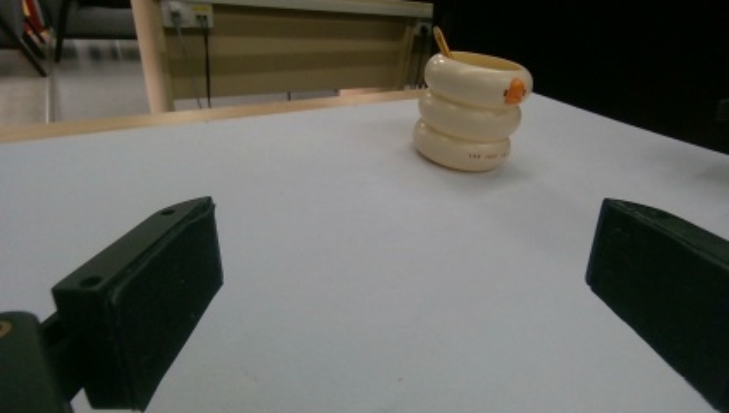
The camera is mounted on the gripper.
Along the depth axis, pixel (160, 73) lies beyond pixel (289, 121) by 99 cm.
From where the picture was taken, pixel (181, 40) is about 137 cm away.
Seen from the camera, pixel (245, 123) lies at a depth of 42 cm.
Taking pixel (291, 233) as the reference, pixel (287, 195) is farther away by 4 cm.
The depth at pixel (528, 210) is 32 cm.
